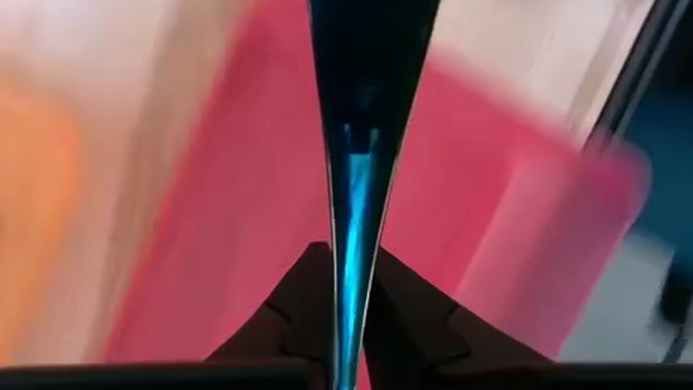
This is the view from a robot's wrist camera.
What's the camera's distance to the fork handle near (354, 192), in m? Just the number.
0.078

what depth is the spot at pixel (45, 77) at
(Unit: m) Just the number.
0.180

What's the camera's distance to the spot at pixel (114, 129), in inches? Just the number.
7.7

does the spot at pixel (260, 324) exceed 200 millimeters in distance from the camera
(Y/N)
N

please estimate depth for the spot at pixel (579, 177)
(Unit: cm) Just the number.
22.9

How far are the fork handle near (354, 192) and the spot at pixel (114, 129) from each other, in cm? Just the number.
15.5

